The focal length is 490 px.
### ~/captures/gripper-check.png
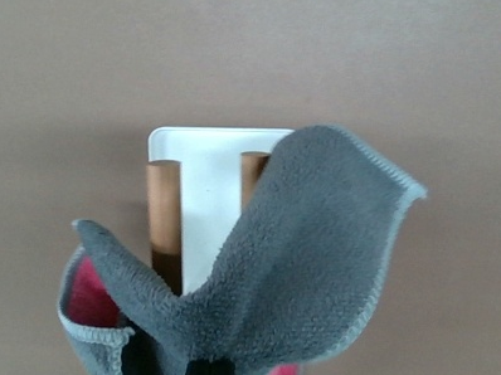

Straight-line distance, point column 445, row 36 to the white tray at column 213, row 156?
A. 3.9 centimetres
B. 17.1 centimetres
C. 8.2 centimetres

B.

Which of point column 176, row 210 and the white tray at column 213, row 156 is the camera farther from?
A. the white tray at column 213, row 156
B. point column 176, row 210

A.

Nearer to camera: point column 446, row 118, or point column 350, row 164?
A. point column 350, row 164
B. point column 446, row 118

A.

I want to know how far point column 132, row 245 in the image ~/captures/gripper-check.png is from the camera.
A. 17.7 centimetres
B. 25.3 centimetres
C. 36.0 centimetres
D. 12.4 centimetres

C.

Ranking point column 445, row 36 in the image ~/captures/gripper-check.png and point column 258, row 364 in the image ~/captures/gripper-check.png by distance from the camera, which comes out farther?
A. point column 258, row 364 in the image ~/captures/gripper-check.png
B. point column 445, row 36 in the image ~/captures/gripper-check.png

B.

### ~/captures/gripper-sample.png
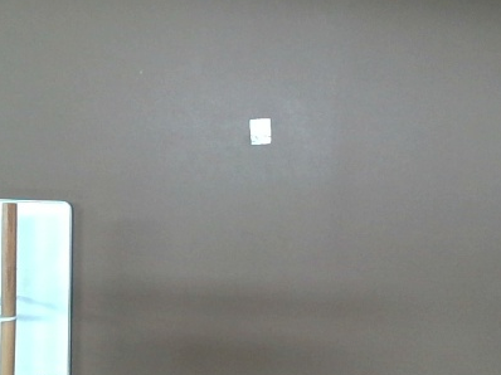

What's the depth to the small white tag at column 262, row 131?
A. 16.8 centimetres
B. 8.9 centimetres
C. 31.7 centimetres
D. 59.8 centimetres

D.

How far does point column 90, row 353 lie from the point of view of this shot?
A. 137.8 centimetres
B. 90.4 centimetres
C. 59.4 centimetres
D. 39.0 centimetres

C.

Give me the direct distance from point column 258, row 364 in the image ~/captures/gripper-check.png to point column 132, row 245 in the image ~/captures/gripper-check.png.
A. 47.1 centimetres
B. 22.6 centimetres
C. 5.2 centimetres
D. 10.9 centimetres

B.

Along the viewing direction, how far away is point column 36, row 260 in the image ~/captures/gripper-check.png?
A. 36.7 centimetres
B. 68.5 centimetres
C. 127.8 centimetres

A.

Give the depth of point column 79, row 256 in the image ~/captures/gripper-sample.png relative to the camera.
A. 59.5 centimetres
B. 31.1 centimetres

A.

